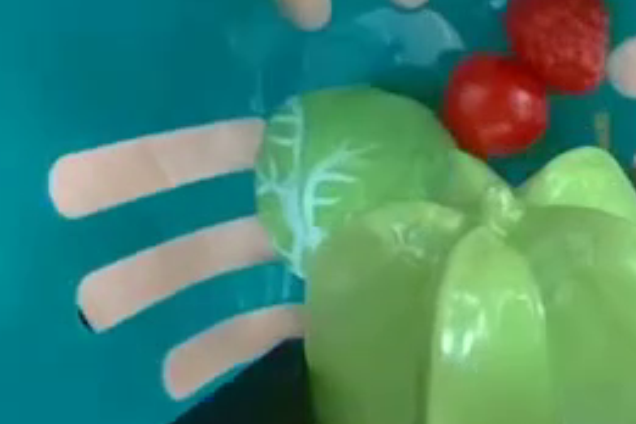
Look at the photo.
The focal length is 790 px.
Quick check: width of the small red tomato @ (493, 106), in millimeters? -> 23 mm
How far is the small red tomato @ (493, 106) from me, looking through this camera, in millimeters? -> 180 mm
